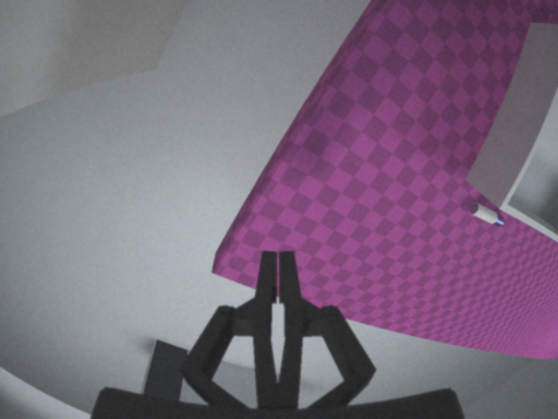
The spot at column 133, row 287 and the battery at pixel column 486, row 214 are 1.296 meters apart.
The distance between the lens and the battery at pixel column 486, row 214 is 0.188 meters.
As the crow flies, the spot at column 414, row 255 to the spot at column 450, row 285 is 0.076 meters.
